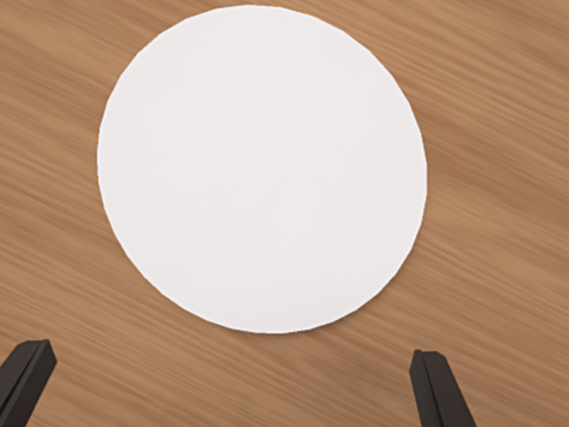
Q: Work out how far the gripper fingertips are from the coaster at pixel (261,168). Give it in centimeters.
A: 7 cm
Q: Along the gripper's forward direction, how far do the fingertips have left to the surface at (553,114) in centimeters?
A: 7 cm
Q: How far should the end effector advance along its axis to be level with the surface at (61,135) in centimeters?
A: 9 cm
Q: How far laterally do the gripper fingers have to travel to be aligned with the surface at (553,114) in centimeters?
A: right by 8 cm
Q: If I wanted my jaws lined up with the surface at (61,135), how far would I slide sideways in centimeters?
A: left by 7 cm
